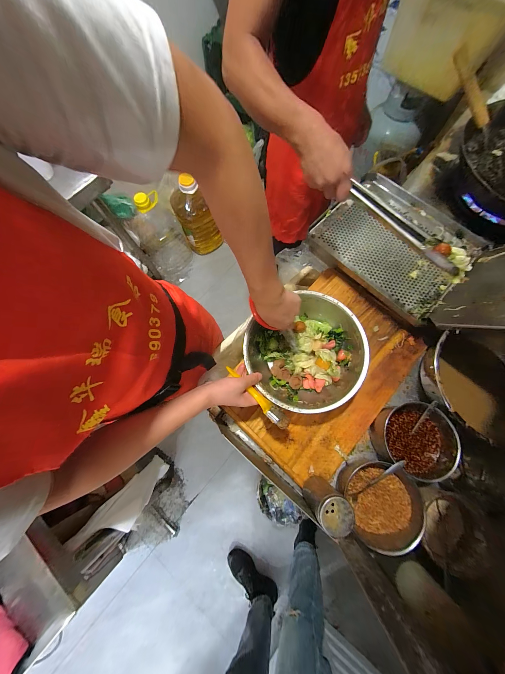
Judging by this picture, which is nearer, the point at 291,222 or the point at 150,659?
the point at 291,222

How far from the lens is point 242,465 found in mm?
1164

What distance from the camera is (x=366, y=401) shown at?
0.529m

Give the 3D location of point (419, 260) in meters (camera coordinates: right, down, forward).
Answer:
(0.446, -0.203, 0.598)

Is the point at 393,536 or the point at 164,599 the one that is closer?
the point at 393,536

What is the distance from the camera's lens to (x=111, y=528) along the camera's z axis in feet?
2.344

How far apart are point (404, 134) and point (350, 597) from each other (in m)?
2.178

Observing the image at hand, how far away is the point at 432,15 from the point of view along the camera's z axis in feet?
2.523

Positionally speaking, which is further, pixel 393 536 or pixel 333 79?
pixel 333 79

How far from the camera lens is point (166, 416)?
38.1cm

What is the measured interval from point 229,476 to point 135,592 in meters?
0.709

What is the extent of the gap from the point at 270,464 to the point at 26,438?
46.4 cm

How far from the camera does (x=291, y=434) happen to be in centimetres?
53.4

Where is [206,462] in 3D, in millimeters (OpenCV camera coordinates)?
(-249, 680, 1211)

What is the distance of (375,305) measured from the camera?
1.965 ft

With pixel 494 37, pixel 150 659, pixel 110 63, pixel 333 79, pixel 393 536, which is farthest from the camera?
pixel 150 659

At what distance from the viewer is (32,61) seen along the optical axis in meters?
0.112

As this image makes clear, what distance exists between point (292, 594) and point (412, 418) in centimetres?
72.5

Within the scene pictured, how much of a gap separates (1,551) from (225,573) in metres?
1.211

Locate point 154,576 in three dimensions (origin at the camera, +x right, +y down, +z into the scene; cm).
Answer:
(-48.8, 119.1, 111.6)

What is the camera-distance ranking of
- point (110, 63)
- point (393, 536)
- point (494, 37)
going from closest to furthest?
point (110, 63), point (393, 536), point (494, 37)

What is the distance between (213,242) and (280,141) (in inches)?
35.83

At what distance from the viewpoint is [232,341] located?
770mm
